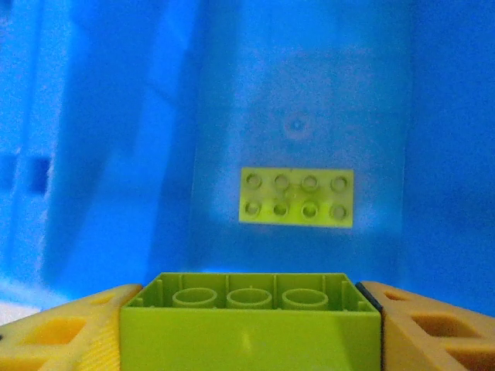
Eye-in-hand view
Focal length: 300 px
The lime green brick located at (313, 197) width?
32 mm
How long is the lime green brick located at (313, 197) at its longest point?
63 mm
